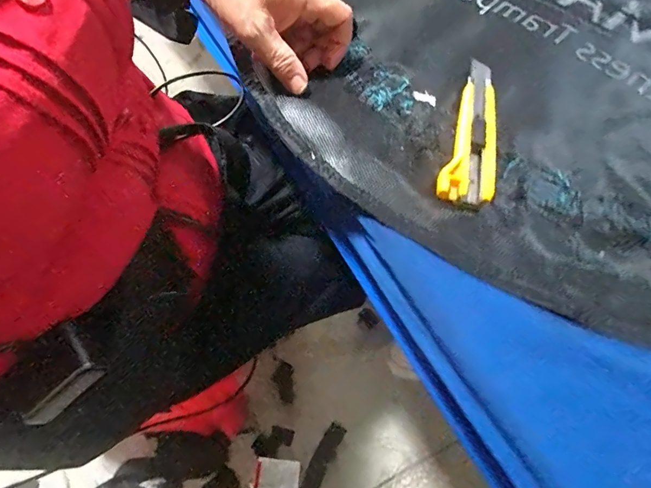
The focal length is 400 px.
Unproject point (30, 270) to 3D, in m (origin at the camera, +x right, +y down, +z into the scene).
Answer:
(-0.210, 0.018, 0.269)

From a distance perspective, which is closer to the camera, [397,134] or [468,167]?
[468,167]

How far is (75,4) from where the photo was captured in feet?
0.561

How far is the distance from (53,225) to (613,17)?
21.89 inches

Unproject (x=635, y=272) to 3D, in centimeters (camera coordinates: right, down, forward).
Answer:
(22.7, 2.1, 30.7)

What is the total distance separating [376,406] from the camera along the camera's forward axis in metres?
0.945

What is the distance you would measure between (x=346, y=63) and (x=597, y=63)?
0.827 feet

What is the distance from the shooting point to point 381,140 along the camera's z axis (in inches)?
14.06

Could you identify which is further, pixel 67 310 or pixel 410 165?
pixel 410 165

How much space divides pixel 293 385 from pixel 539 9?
836 mm

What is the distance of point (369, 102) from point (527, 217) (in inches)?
6.56

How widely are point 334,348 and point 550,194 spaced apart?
0.748 meters

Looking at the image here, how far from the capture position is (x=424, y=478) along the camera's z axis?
87.9 centimetres

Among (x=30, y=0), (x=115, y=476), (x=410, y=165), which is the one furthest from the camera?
(x=115, y=476)

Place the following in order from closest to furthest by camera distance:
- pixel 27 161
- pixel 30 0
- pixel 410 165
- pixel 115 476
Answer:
pixel 30 0
pixel 27 161
pixel 410 165
pixel 115 476

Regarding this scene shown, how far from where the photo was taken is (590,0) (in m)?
0.443

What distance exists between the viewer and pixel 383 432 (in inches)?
35.99

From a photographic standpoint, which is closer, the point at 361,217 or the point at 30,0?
the point at 30,0

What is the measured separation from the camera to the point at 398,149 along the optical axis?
1.151ft

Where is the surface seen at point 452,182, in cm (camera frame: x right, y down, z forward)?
(9.7, -4.8, 31.3)

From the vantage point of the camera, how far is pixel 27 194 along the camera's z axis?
25.9cm

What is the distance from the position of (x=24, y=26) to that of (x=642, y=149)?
461 mm

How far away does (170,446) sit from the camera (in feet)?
2.785
